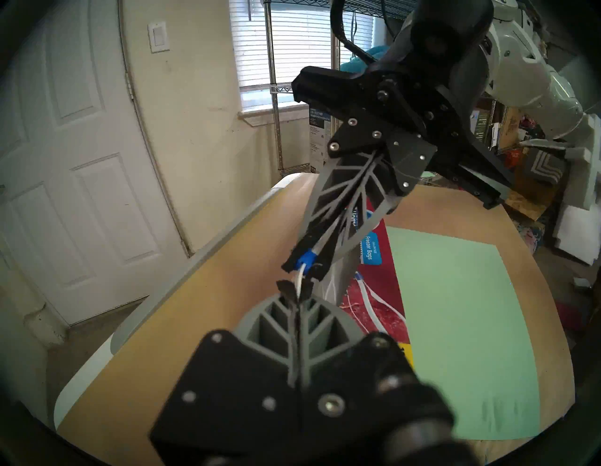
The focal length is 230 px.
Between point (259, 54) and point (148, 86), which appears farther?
point (259, 54)

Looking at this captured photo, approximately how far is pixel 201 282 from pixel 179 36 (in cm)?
95.8

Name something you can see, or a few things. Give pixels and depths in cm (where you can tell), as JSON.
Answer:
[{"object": "white track strip", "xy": [301, 275], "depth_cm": 12.1}, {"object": "ziplock bag", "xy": [337, 279]}]

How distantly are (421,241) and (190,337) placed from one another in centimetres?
33.0

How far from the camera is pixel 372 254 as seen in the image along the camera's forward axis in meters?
0.31

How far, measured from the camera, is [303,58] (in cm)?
105.2

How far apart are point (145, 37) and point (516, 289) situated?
120.8 centimetres

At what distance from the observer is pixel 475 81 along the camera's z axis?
111 millimetres

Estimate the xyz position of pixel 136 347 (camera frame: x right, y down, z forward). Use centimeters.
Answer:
(-16.4, 11.7, 20.2)

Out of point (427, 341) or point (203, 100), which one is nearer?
point (427, 341)

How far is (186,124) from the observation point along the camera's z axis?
35.05 inches

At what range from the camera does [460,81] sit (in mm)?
103

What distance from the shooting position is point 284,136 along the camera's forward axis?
112.5 cm

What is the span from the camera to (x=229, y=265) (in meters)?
0.30

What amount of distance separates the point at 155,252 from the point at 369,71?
1290 millimetres

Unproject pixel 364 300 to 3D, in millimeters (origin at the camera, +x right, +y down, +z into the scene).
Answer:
(72, 76, 247)

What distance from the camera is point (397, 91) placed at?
0.11 meters

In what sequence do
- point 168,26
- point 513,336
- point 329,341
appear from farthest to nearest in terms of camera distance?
1. point 168,26
2. point 513,336
3. point 329,341
